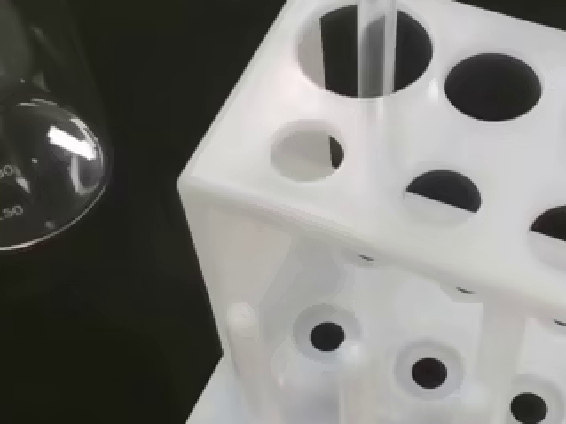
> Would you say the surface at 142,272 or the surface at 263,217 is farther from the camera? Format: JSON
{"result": "surface at 142,272"}
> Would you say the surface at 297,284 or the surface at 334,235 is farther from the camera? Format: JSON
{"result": "surface at 297,284"}
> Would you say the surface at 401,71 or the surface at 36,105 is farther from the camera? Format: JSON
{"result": "surface at 36,105"}
